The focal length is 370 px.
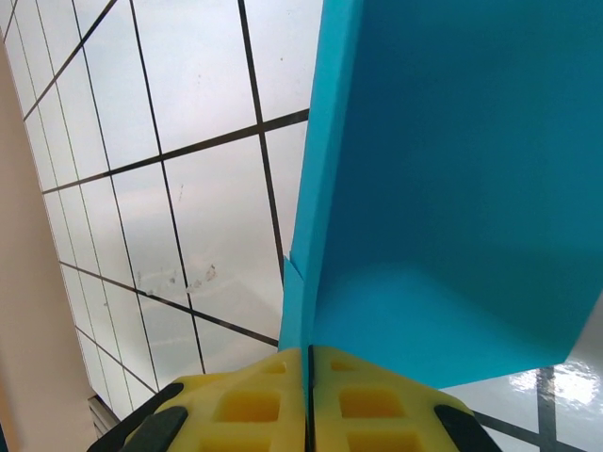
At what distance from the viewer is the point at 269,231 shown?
16.6 centimetres

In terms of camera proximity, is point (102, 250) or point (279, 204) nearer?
point (279, 204)

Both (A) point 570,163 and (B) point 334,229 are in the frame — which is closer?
(A) point 570,163

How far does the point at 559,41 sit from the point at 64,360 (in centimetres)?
70.4

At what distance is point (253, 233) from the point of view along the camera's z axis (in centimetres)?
17.5

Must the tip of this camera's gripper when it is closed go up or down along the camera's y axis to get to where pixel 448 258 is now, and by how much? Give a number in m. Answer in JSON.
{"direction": "up", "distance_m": 0.027}

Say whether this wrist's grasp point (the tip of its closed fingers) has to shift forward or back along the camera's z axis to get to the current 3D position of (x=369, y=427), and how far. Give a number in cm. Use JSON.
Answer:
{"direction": "back", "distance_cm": 3.6}

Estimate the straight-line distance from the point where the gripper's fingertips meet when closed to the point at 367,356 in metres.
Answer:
0.035

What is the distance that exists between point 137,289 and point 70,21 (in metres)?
0.222

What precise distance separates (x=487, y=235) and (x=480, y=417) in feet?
0.193

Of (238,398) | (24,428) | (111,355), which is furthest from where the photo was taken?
(24,428)

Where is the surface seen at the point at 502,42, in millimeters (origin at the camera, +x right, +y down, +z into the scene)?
(45, -42, 82)

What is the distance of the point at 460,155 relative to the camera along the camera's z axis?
9.2 cm

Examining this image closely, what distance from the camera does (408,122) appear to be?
0.098 metres

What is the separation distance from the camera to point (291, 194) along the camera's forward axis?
0.150 metres

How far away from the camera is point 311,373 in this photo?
0.243 ft

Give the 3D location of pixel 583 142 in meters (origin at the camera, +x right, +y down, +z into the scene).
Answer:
(0.060, -0.018, 0.078)

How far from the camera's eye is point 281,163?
0.495 ft

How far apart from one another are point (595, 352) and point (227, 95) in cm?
15.7

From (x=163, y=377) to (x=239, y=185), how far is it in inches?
8.69

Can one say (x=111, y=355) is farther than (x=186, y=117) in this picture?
Yes

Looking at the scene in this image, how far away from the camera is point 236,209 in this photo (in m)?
0.181

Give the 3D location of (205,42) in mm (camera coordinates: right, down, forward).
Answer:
(-44, -86, 170)

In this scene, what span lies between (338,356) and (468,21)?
0.082m

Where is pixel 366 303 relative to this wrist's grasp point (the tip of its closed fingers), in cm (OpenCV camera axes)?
(1.8, -1.1, 2.4)

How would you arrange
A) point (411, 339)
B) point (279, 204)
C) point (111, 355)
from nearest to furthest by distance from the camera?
point (411, 339), point (279, 204), point (111, 355)

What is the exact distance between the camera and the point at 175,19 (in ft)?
0.603
